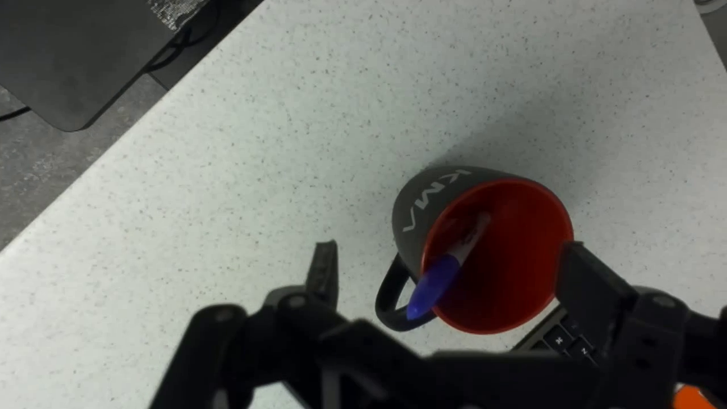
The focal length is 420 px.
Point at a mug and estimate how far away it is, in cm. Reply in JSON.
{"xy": [501, 290], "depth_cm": 26.1}
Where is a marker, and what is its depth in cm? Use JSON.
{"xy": [438, 279], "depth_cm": 20.9}
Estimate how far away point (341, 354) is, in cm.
8.9
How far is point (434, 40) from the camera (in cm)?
27.1
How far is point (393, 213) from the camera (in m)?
0.283
